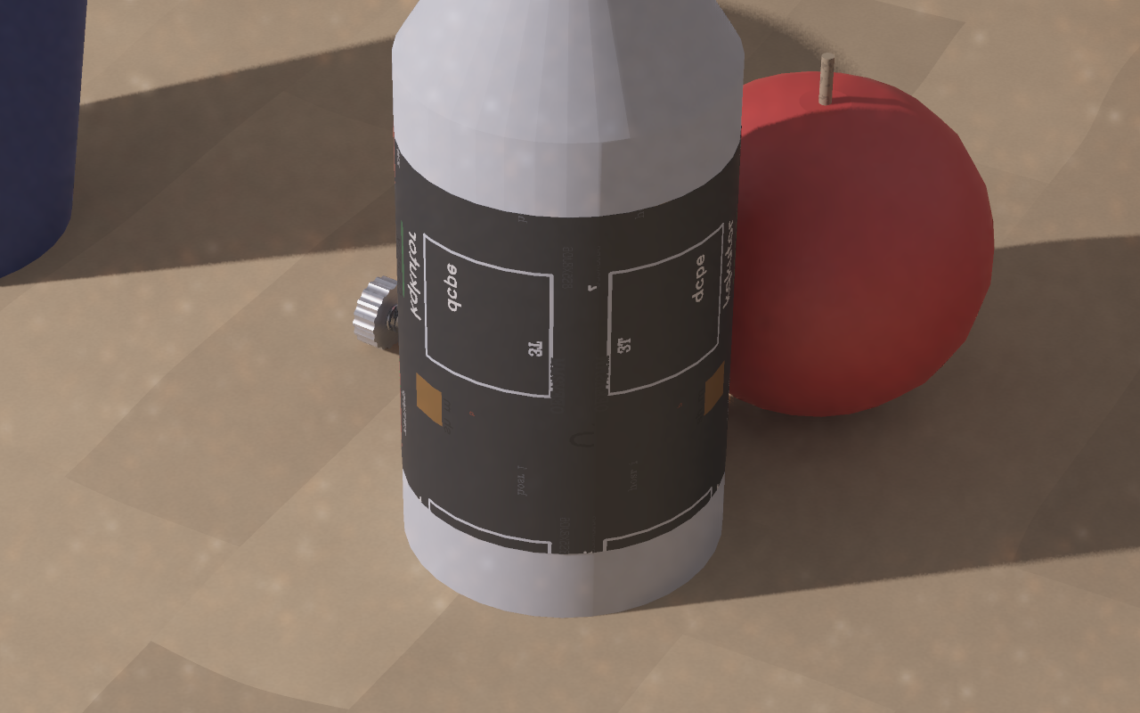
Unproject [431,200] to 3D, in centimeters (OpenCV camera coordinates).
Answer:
(-2.4, -2.7, 54.7)

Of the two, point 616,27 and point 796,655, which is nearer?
point 616,27

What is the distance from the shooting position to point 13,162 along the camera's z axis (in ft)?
2.164

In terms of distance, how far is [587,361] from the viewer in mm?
553

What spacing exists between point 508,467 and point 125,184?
0.174 m

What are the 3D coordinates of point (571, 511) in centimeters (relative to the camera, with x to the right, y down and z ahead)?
(0.0, 2.8, 57.2)

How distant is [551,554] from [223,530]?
69 mm

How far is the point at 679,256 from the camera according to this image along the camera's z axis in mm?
549

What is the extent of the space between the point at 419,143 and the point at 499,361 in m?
0.041

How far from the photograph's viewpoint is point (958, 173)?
613 millimetres

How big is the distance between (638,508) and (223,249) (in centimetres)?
15.0

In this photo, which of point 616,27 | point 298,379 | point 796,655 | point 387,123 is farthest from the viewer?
point 387,123

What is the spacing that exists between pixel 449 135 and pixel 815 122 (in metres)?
0.099

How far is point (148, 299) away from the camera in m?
0.670

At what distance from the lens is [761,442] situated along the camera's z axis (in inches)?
24.85

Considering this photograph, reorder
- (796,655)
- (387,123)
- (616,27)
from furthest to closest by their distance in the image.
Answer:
(387,123) → (796,655) → (616,27)

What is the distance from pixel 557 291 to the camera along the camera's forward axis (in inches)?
21.45

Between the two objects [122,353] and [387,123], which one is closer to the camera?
[122,353]

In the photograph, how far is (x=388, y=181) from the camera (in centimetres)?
71.0

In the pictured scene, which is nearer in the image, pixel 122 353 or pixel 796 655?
pixel 796 655

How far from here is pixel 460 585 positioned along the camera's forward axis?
59.1 centimetres

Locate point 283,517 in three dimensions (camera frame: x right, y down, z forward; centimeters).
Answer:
(-5.5, 3.1, 61.0)

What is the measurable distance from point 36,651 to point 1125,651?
0.649 feet
